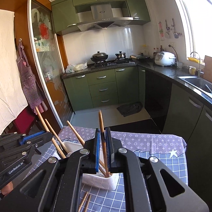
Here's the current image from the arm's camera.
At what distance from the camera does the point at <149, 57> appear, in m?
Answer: 1.556m
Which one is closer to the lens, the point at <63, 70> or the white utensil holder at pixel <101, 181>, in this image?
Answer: the white utensil holder at pixel <101, 181>
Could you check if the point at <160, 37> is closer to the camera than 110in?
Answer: yes
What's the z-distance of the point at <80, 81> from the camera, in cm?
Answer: 158.8cm
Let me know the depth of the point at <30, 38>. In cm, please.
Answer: 68.1cm
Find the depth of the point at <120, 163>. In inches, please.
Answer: 2.8in
